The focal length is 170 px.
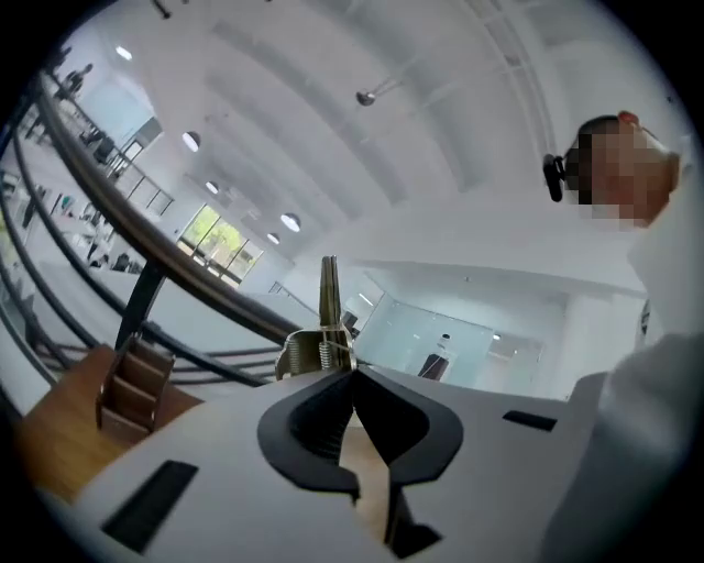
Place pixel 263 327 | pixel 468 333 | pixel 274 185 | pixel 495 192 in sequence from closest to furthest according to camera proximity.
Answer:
pixel 263 327, pixel 495 192, pixel 468 333, pixel 274 185

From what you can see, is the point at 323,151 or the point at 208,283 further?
the point at 323,151

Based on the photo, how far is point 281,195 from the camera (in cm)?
479.1

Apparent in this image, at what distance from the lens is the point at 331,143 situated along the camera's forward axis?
8.646ft

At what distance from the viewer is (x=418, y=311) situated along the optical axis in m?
3.792

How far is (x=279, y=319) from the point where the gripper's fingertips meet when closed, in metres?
0.433

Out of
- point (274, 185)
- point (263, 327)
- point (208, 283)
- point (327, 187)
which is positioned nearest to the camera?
point (208, 283)

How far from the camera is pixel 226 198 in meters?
4.636

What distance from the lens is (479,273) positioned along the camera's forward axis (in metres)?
1.416

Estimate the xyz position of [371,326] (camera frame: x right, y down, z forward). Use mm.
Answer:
(480, 1097, 4141)

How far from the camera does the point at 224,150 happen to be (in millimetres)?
3535

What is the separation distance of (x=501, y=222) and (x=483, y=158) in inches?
40.20

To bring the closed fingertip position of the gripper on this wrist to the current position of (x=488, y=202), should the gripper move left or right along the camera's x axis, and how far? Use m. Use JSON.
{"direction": "right", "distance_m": 1.684}

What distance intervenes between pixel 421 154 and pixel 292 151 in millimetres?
2909

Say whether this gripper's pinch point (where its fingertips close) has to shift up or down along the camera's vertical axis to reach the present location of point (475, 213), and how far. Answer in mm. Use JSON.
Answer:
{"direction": "up", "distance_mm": 904}

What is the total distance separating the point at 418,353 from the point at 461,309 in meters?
1.278

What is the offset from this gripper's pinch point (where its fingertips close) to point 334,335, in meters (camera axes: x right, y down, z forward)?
(-0.021, -0.013, 0.013)

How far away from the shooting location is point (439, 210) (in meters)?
2.194

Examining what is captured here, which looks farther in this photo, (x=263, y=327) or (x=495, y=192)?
(x=495, y=192)

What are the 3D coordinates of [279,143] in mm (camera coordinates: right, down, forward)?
(-1697, -3283, 3018)

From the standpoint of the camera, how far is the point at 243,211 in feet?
16.705

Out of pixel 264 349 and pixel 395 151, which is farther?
pixel 395 151

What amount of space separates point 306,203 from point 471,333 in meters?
5.382

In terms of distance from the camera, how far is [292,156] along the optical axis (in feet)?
10.733

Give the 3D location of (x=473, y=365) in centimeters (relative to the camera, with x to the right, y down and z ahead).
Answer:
(210.0, 143.3, 232.8)

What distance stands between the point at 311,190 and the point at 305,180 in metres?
0.322

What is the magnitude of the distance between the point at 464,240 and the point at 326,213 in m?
4.072
